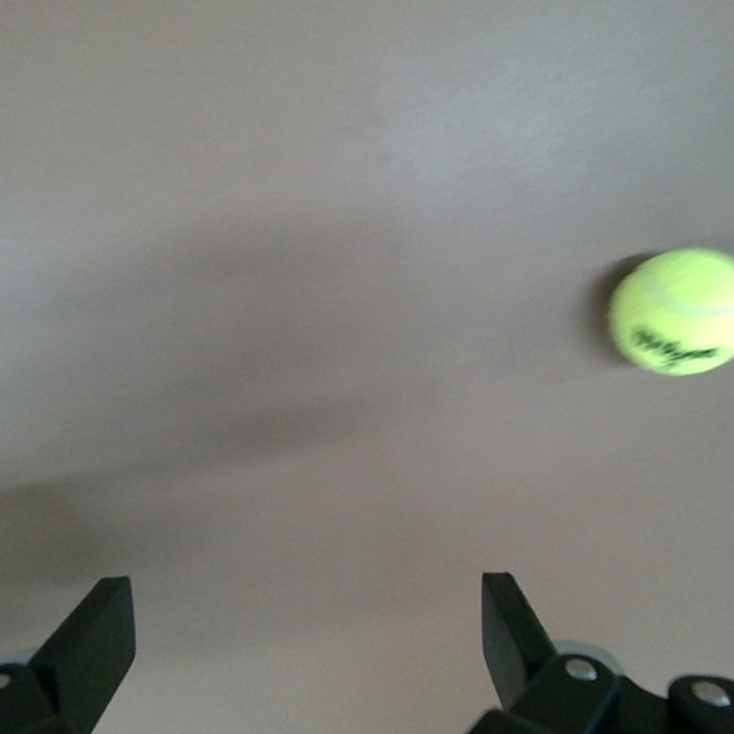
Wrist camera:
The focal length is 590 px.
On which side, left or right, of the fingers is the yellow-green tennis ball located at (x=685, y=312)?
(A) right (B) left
(A) right
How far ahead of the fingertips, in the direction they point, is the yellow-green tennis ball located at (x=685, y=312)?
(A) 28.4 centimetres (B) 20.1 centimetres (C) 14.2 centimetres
(C) 14.2 centimetres
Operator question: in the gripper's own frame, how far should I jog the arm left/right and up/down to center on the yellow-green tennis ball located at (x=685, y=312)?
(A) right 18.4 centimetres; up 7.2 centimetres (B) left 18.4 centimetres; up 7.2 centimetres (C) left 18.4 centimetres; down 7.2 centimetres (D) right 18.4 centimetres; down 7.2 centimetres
(A) right 18.4 centimetres; up 7.2 centimetres
